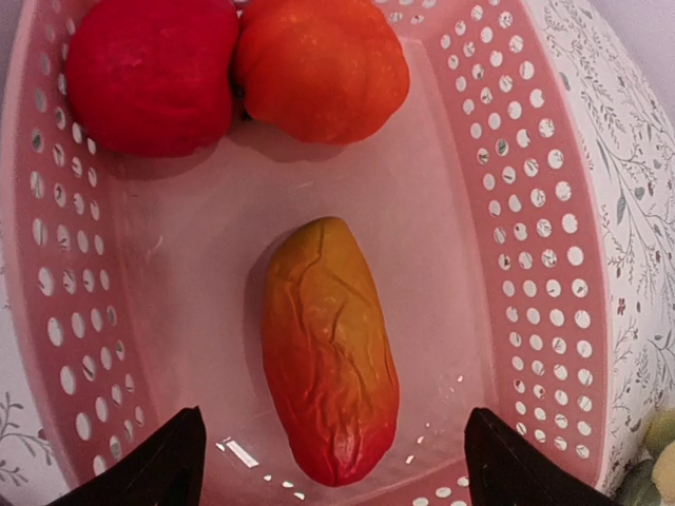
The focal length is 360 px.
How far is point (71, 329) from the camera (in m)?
0.09
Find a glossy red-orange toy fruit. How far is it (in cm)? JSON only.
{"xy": [149, 60], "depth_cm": 9.5}
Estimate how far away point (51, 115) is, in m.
0.09
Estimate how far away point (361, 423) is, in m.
0.12
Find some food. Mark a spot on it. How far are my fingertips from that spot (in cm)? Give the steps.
Where the fingertips would meet: at (335, 430), depth ≈ 9.4 cm
Food: at (327, 355), depth ≈ 12.5 cm
Forward = object depth - fingertip depth = 12.5 - 9.4 = 3.1 cm
Right of the fingertips ≈ -0.3 cm
Down from the fingertips ≈ -1.3 cm
Straight-line distance = √(forward² + right² + down²) = √(3.1² + (-0.3)² + (-1.3)²) = 3.4 cm
